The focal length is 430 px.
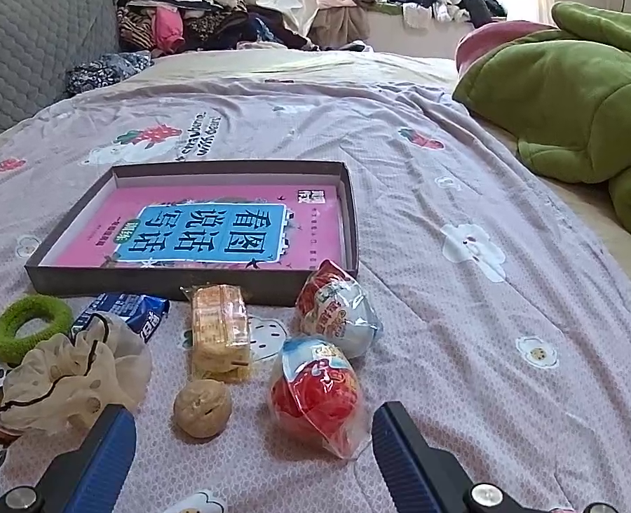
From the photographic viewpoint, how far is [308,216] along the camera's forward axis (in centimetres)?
45.6

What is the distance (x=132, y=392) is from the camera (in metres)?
0.219

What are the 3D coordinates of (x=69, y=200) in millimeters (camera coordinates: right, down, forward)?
(-315, -80, 492)

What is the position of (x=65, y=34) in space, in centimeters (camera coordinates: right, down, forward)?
(-82.2, -79.8, 116.3)

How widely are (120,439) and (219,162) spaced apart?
1.486 feet

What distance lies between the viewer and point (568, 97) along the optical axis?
0.572m

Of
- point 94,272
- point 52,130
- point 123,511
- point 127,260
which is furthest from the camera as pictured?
point 52,130

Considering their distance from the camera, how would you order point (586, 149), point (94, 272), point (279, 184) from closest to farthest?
point (94, 272) < point (279, 184) < point (586, 149)

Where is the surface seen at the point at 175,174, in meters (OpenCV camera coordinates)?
(-0.172, -0.105, 0.513)

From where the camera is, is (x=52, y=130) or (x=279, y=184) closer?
(x=279, y=184)

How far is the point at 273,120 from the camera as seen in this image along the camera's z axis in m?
0.719

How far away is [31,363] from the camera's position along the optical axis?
8.28 inches

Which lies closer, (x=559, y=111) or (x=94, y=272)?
(x=94, y=272)

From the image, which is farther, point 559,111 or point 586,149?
point 559,111

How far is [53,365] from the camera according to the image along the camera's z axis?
21.7cm

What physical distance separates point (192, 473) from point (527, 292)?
0.308 m

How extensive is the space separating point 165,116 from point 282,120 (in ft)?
0.744

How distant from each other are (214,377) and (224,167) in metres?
0.315

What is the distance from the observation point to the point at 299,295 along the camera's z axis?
308 mm

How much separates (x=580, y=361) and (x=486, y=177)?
338mm

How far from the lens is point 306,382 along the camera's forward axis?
21.2 centimetres

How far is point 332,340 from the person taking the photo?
0.272m

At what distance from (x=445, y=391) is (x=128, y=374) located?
19.5 centimetres
